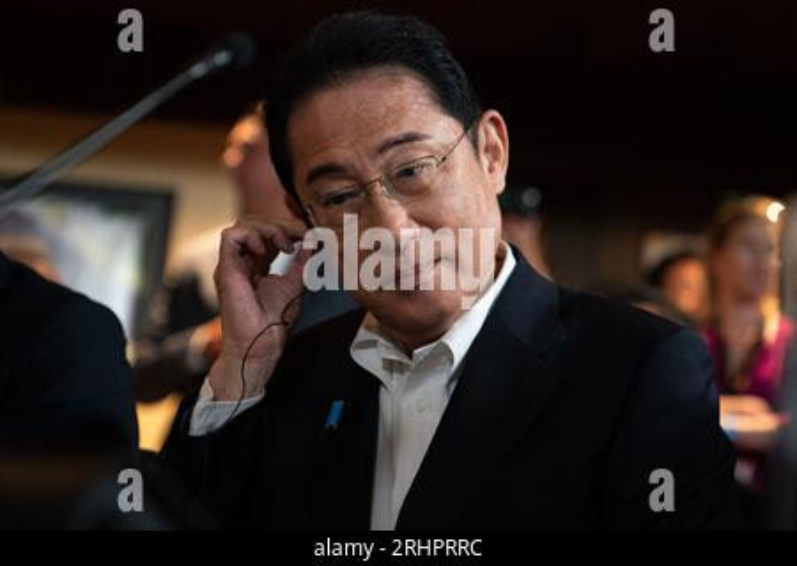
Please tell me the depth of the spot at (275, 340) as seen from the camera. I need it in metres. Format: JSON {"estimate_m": 1.36}
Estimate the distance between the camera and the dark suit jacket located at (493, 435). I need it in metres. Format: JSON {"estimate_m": 1.23}
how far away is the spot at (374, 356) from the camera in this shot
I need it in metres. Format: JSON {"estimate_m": 1.32}
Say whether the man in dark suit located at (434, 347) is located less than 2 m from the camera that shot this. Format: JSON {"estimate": true}
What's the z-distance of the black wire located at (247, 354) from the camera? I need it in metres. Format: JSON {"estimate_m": 1.34}
